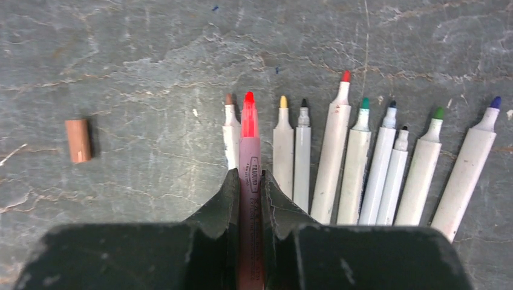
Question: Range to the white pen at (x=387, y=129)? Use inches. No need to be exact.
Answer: 6

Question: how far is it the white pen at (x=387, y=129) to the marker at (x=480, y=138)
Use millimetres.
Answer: 49

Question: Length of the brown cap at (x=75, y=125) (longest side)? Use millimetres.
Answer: 30

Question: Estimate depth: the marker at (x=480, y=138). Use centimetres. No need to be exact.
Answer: 15

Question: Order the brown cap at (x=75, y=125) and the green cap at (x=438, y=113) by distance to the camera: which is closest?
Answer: green cap

